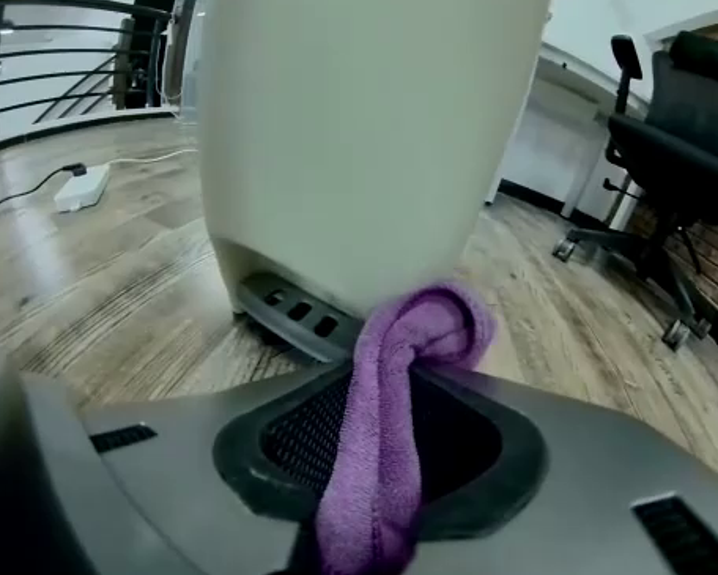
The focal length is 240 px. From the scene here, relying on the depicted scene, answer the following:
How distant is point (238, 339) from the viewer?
0.685 feet

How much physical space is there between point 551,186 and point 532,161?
0.734 feet

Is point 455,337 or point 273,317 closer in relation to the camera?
point 455,337

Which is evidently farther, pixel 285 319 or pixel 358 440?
pixel 285 319

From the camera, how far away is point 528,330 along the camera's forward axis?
287 mm

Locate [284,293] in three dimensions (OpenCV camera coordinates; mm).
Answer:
(-63, 6, 201)

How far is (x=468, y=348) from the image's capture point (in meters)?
0.110

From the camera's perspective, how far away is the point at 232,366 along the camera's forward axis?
0.188 metres

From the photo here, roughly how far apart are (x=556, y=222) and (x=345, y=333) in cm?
140.6

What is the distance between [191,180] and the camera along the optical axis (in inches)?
18.73

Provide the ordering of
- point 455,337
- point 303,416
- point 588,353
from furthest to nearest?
point 588,353, point 455,337, point 303,416

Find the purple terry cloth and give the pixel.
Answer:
(378, 501)

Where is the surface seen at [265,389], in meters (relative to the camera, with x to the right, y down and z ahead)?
(-0.033, 0.036, 0.081)

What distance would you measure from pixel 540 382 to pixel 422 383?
221mm

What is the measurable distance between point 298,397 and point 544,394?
0.264ft

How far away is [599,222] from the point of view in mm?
1077

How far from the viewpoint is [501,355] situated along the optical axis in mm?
245

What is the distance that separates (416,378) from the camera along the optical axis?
0.100 meters
